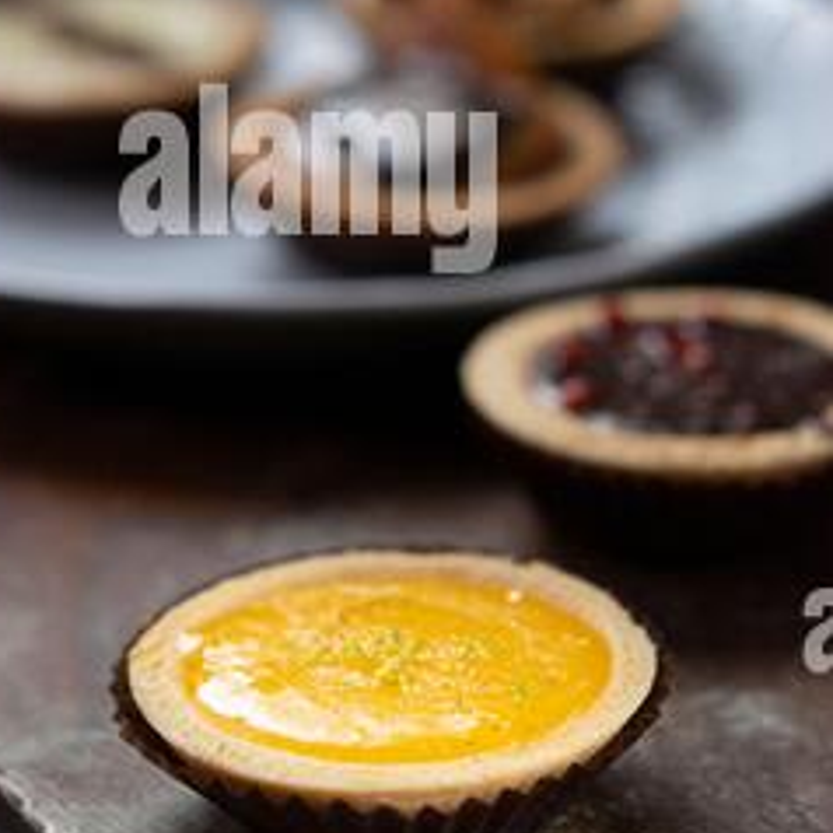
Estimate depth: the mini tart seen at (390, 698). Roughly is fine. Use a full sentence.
The mini tart seen at (390, 698) sits 68 cm from the camera.
